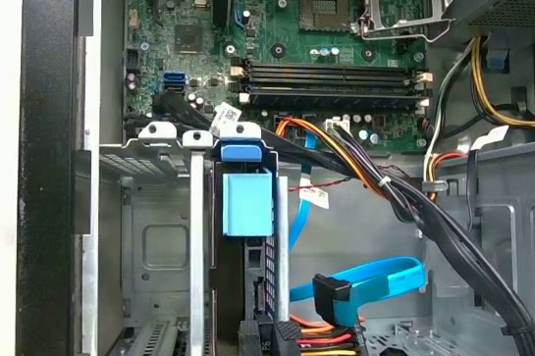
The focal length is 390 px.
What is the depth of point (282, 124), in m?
0.276
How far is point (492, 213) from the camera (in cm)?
24.9
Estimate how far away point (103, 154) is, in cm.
18.2
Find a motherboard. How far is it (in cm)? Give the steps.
Position in the image: (247, 28)
Edges: (126, 52), (424, 52)
Size in the image = 424 - 126 = 298 px
True size ≈ 24.0 cm
Distance from the camera = focal length × true size / size in the image = 390 × 24.0 / 298 = 31.4 cm
